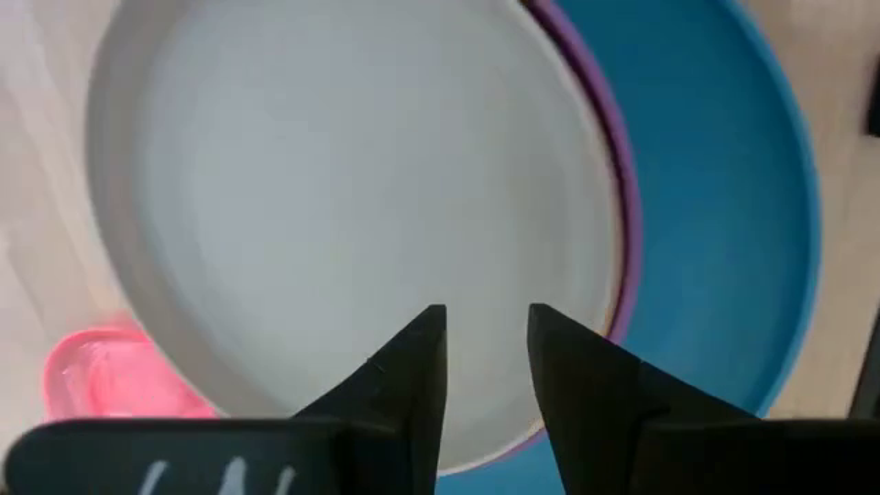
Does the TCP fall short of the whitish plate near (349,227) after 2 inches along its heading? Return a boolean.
True
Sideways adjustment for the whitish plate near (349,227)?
Left 4.8 centimetres.
